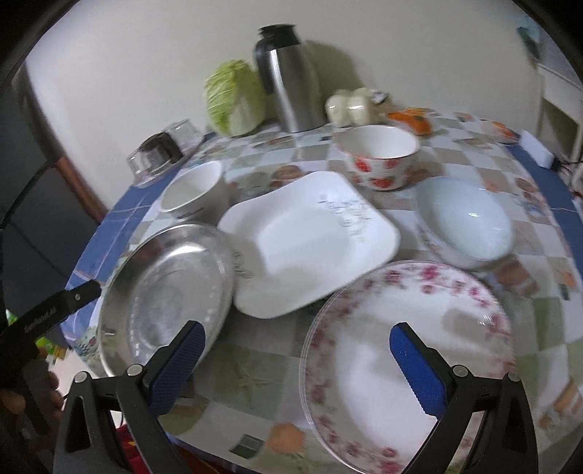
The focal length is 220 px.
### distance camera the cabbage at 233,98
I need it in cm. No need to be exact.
42 centimeters.

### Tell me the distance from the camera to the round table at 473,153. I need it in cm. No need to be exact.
30 centimeters.

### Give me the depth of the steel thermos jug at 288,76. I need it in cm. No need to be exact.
36 centimeters.

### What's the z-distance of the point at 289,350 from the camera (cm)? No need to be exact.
19 centimeters.

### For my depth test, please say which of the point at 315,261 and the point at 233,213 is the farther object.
The point at 233,213.

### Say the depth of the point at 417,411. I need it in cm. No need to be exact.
12 centimeters.

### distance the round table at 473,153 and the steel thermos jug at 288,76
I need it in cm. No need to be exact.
41 centimeters.

